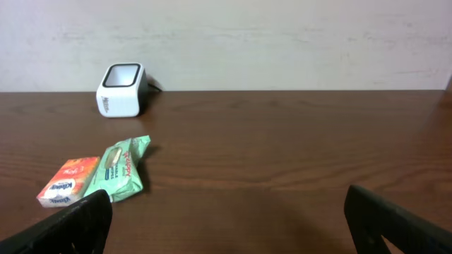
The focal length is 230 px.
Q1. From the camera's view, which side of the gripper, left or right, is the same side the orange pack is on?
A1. left

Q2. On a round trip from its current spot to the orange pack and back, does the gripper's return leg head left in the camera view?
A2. no

